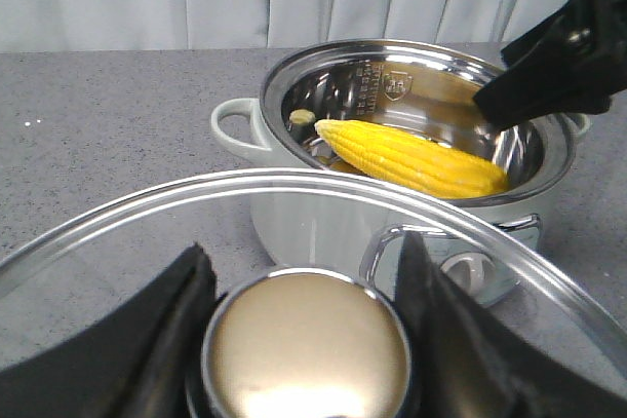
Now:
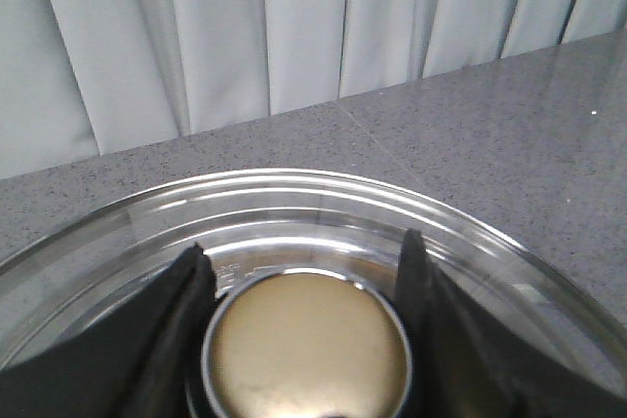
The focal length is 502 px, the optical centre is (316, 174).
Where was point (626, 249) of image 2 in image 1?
[625, 152]
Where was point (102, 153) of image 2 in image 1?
[269, 46]
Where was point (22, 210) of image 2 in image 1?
[222, 66]
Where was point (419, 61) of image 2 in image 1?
[501, 26]
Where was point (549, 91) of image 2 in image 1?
hidden
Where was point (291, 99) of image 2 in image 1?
[400, 35]
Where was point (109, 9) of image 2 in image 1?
out of view
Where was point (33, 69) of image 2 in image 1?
out of view
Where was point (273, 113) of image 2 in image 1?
hidden
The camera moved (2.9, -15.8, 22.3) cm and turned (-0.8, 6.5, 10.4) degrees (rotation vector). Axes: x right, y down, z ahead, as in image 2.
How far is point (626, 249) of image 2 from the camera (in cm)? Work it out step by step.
In image 1: (625, 152)
Lens distortion: small
With the camera's turn undone = (625, 152) rotated by (0.8, -6.5, -10.4) degrees = (543, 99)
Parallax in y = 99 - 249 = -150 px
Pixels from centre = 99 - 174 = -75 px
Depth = (focal length × move down - pixels from centre × move ahead) / parallax = (502 × (-15.8) - (-75) × 22.3) / (-150) = (-7931.6 - (-1672.5)) / (-150) = -6259.1 / (-150) = 41.7 cm
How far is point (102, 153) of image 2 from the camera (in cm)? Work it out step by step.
In image 1: (269, 46)
Lens distortion: small
With the camera's turn undone = (269, 46) rotated by (0.8, -6.5, -10.4) degrees = (187, 52)
Parallax in y = 52 - 153 = -101 px
Pixels from centre = 52 - 174 = -122 px
Depth = (focal length × move down - pixels from centre × move ahead) / parallax = (502 × (-15.8) - (-122) × 22.3) / (-101) = (-7931.6 - (-2720.6)) / (-101) = -5211 / (-101) = 51.6 cm
